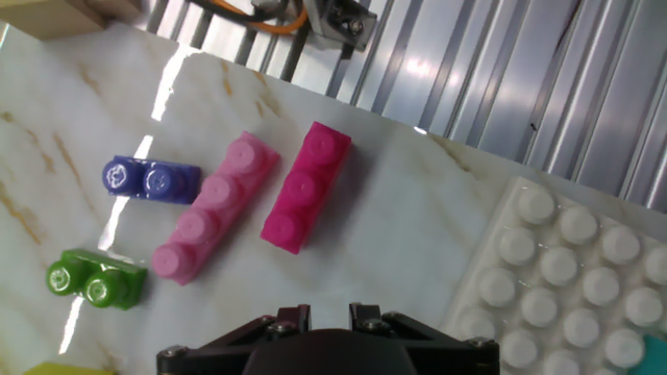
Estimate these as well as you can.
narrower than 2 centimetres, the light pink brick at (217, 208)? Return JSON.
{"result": false}
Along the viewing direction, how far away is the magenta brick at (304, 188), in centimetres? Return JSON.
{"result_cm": 32.2}
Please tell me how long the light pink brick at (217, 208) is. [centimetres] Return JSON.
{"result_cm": 12.1}
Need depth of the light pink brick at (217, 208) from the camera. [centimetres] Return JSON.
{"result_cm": 35.4}
